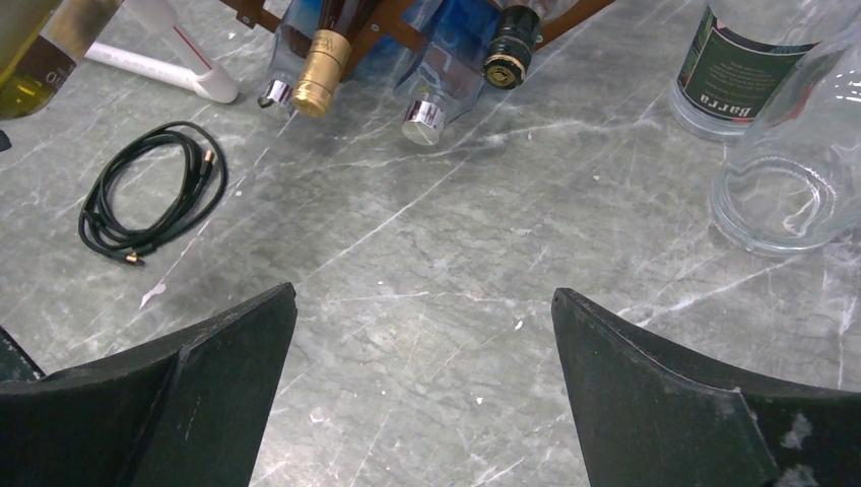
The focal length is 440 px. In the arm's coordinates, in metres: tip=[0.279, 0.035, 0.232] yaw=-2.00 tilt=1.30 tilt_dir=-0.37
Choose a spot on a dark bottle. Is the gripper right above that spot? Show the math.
Dark bottle: pixel (345, 20)
Spot straight below the gripper: (489, 379)
Error right in the image ≈ -0.088 m
Error up in the image ≈ 0.260 m
Image right, in the arm's axes = (cos(yaw), sin(yaw)) = (cos(-2.00), sin(-2.00)) = (-0.416, -0.909)
Image up, in the arm's axes = (-sin(yaw), cos(yaw)) = (0.909, -0.416)
Move = error right · image right + error up · image up = -0.088 · (-0.416, -0.909) + 0.260 · (0.909, -0.416) = (0.273, -0.028) m
New position = tip + move = (0.279, 0.035) + (0.273, -0.028) = (0.552, 0.007) m
Distance to move = √(0.273² + (-0.028)²) = 0.274 m
Lined up (within 0.02 m)? 0.274 ≥ 0.02, so no
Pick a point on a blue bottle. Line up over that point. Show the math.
Blue bottle: pixel (438, 88)
Spot straight below the gripper: (489, 379)
Error right in the image ≈ -0.023 m
Error up in the image ≈ 0.221 m
Image right, in the arm's axes = (cos(yaw), sin(yaw)) = (cos(-2.00), sin(-2.00)) = (-0.416, -0.909)
Image up, in the arm's axes = (-sin(yaw), cos(yaw)) = (0.909, -0.416)
Move = error right · image right + error up · image up = -0.023 · (-0.416, -0.909) + 0.221 · (0.909, -0.416) = (0.210, -0.071) m
New position = tip + move = (0.279, 0.035) + (0.210, -0.071) = (0.489, -0.036) m
Distance to move = √(0.210² + (-0.071)²) = 0.222 m
Lined up before the move (within 0.02 m)? 0.222 ≥ 0.02, so no
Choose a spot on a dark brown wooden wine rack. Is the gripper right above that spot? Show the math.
Dark brown wooden wine rack: pixel (384, 24)
Spot straight below the gripper: (489, 379)
Error right in the image ≈ -0.074 m
Error up in the image ≈ 0.308 m
Image right, in the arm's axes = (cos(yaw), sin(yaw)) = (cos(-2.00), sin(-2.00)) = (-0.416, -0.909)
Image up, in the arm's axes = (-sin(yaw), cos(yaw)) = (0.909, -0.416)
Move = error right · image right + error up · image up = -0.074 · (-0.416, -0.909) + 0.308 · (0.909, -0.416) = (0.311, -0.061) m
New position = tip + move = (0.279, 0.035) + (0.311, -0.061) = (0.590, -0.026) m
Distance to move = √(0.311² + (-0.061)²) = 0.317 m
Lined up (within 0.02 m)? 0.317 ≥ 0.02, so no
